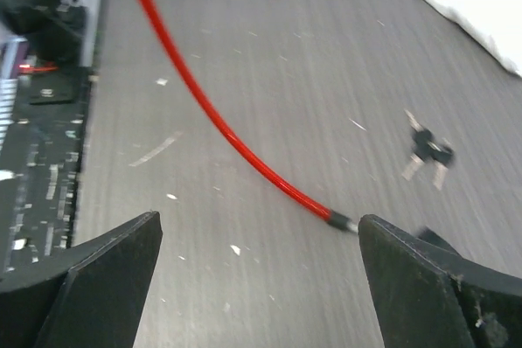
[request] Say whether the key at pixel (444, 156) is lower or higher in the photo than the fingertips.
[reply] higher
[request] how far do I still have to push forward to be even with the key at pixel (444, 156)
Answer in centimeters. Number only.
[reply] 23.2
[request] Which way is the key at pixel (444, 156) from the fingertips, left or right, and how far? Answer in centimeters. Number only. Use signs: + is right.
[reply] 24.1
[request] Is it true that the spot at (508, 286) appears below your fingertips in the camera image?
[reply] yes
